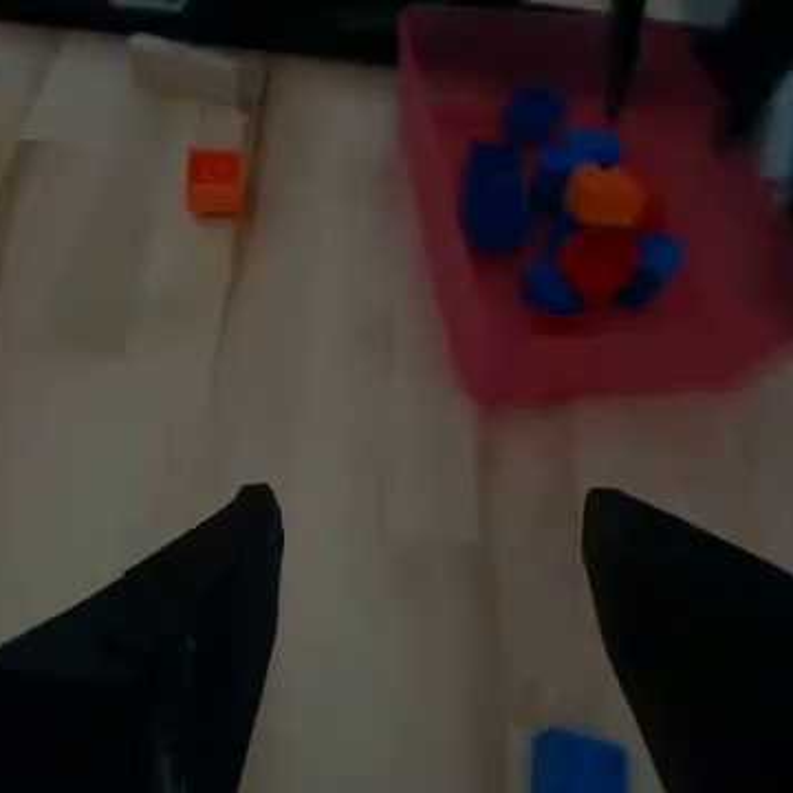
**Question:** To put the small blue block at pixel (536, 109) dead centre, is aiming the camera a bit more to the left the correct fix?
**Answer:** no

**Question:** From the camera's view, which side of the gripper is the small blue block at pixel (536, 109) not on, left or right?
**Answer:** left

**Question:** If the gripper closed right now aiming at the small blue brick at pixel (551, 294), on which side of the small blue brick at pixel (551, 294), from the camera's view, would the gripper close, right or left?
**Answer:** left

